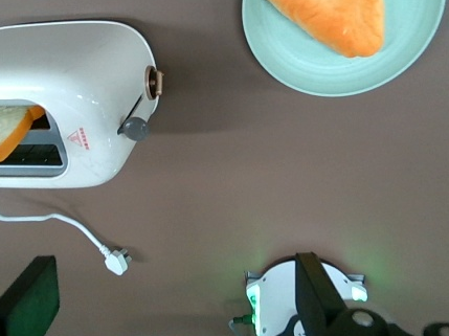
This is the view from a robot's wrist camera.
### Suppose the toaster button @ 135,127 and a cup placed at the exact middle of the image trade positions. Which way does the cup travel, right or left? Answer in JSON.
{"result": "left"}

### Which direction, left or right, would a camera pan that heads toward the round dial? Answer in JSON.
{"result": "left"}

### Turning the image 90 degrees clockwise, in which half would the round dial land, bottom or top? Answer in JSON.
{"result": "top"}

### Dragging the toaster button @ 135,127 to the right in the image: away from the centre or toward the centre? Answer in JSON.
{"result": "toward the centre"}

